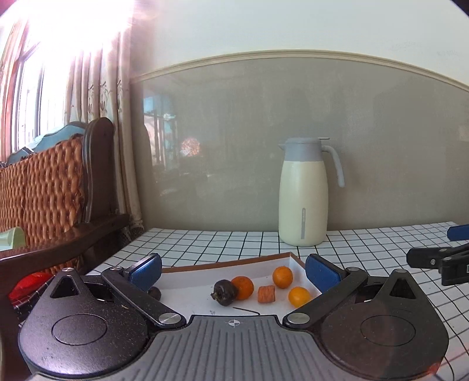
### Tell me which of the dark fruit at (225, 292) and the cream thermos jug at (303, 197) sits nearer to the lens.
Going with the dark fruit.

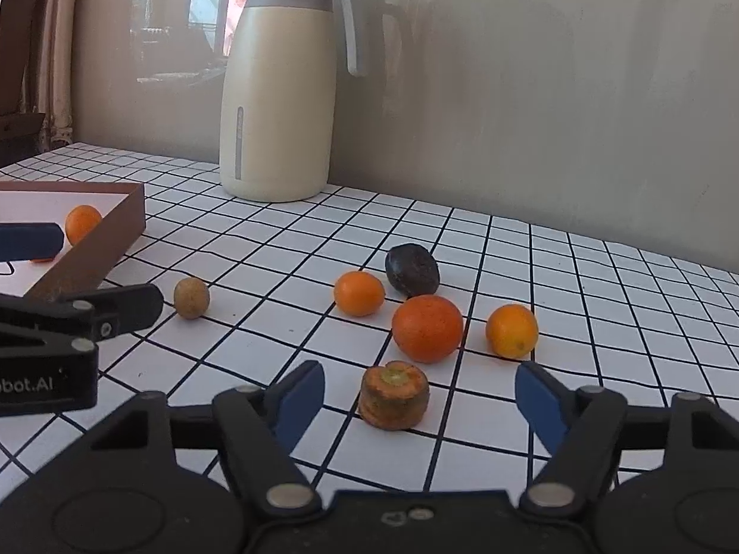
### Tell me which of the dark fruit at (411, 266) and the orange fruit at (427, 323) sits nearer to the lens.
Going with the orange fruit.

